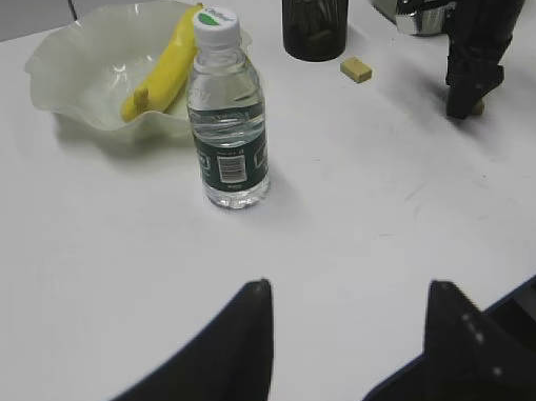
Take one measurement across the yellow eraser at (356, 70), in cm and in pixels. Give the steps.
Physical size ≈ 3.5 cm
Endpoints: (344, 61), (368, 79)
Size in pixels = √((368 − 344)² + (79 − 61)²) = 30 px
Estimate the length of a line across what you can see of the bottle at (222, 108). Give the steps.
Physical size ≈ 5.6 cm
Endpoints: (189, 110), (264, 106)
Size in pixels = √((264 − 189)² + (110 − 106)²) = 75 px
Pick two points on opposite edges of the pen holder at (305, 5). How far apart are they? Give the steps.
Physical size ≈ 7.4 cm
Endpoints: (282, 5), (348, 5)
Size in pixels = 348 − 282 = 66 px
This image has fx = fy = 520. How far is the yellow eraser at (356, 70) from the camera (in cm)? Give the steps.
Distance from the camera = focal length × physical size ÷ size in pixels = 520 × 3.5 ÷ 30 = 60.7 cm
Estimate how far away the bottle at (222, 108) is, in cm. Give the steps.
Distance from the camera = focal length × physical size ÷ size in pixels = 520 × 5.6 ÷ 75 = 38.8 cm
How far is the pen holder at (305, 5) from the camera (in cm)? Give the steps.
Distance from the camera = focal length × physical size ÷ size in pixels = 520 × 7.4 ÷ 66 = 58.3 cm
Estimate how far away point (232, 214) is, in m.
0.449
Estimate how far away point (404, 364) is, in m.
0.365
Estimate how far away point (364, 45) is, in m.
0.643
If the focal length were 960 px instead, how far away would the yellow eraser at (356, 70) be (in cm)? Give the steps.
Distance from the camera = focal length × physical size ÷ size in pixels = 960 × 3.5 ÷ 30 = 112.0 cm
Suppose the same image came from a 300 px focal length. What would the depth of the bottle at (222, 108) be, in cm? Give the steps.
Distance from the camera = focal length × physical size ÷ size in pixels = 300 × 5.6 ÷ 75 = 22.4 cm
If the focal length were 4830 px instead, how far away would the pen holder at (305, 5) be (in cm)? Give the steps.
Distance from the camera = focal length × physical size ÷ size in pixels = 4830 × 7.4 ÷ 66 = 541.5 cm
